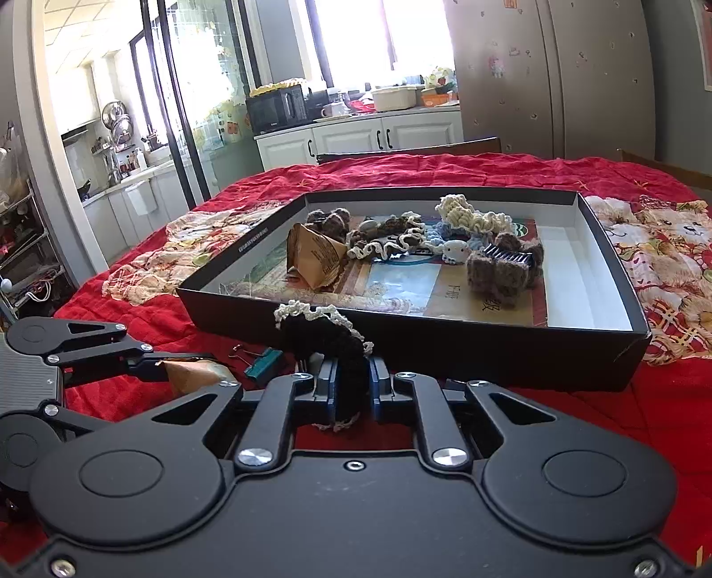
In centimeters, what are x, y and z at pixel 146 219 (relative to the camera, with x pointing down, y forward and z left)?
(-57.2, 268.1, 196.6)

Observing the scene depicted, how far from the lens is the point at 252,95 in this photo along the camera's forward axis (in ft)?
6.21

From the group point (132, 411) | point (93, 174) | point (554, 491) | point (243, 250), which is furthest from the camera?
point (93, 174)

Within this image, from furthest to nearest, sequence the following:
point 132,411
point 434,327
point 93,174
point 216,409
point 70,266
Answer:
1. point 93,174
2. point 70,266
3. point 132,411
4. point 434,327
5. point 216,409

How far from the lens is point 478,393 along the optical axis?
0.263 feet

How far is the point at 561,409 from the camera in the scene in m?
0.13

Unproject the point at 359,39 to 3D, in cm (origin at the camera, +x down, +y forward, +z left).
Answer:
(-165.1, 184.0, -4.0)

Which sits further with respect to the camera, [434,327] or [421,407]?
[434,327]

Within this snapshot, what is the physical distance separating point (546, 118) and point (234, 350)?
1.38 metres

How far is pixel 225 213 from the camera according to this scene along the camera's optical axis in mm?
529

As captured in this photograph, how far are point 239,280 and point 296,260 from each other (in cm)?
7.0

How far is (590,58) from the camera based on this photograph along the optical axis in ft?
2.69

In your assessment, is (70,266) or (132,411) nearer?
(132,411)

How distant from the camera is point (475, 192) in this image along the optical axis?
31.3cm

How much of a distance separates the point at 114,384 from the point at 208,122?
203.4 centimetres

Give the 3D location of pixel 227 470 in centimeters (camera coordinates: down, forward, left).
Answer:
(3.5, 5.0, 2.3)

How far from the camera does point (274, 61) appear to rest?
2.02m

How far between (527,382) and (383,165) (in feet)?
1.64

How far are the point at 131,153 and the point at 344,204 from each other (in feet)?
12.71

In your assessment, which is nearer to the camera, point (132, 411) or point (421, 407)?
point (421, 407)

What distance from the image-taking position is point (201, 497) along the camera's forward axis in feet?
0.13

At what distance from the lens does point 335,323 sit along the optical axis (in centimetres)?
14.1

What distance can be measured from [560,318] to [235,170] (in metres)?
2.21
